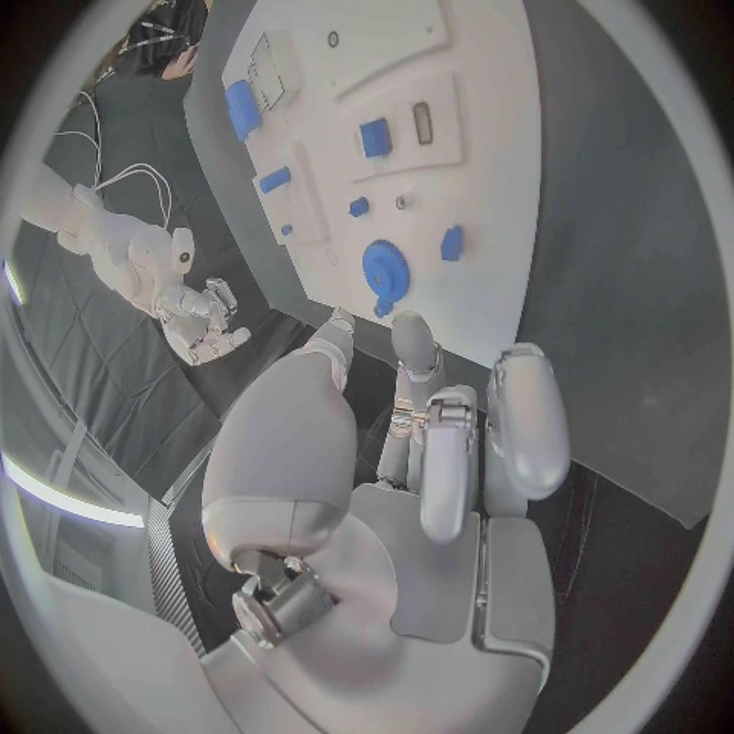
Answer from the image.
So which is further, point (x=375, y=344) or point (x=465, y=170)?
Point (x=375, y=344).
Where along the depth axis is point (x=305, y=230), counting from the camera? Round it.
Roughly 26cm.
Can you tell if point (x=334, y=257) is closer to the camera than point (x=459, y=306)?
No.
